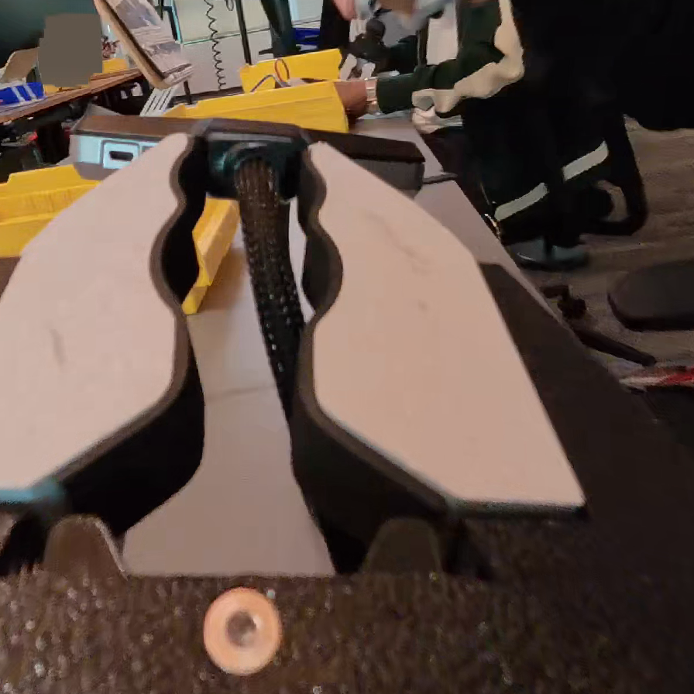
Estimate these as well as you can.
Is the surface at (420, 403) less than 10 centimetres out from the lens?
Yes
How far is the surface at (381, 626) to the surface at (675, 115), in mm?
489
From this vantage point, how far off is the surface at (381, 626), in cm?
5.7
